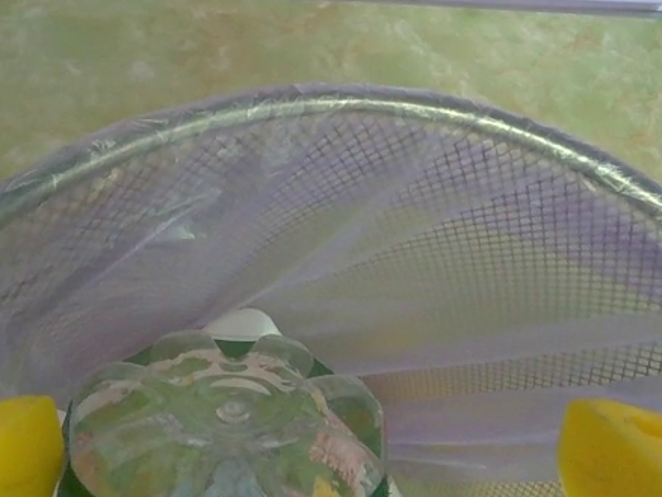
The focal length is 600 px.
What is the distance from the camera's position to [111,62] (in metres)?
0.45

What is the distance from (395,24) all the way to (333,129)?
0.46 meters

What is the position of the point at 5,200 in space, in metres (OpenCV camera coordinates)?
(-0.061, -0.009, 0.107)

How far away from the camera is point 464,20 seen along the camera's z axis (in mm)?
601

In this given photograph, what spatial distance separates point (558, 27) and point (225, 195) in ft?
2.00

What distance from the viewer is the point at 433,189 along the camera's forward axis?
0.570 ft

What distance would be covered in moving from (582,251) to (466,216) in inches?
1.39

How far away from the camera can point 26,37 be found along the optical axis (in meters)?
0.43

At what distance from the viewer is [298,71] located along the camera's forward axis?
504 millimetres

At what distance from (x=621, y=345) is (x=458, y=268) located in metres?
0.06

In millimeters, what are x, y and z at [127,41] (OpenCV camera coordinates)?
(-164, -167, 461)

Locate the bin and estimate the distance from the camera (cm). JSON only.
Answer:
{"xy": [499, 253], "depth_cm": 19.3}

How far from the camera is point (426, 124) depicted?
15.3 centimetres

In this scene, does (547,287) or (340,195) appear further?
(547,287)

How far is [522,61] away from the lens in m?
0.60

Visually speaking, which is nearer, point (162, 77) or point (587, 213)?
point (587, 213)

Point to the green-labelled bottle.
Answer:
[219,461]

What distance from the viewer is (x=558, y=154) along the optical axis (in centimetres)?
16.0

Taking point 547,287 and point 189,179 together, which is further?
point 547,287
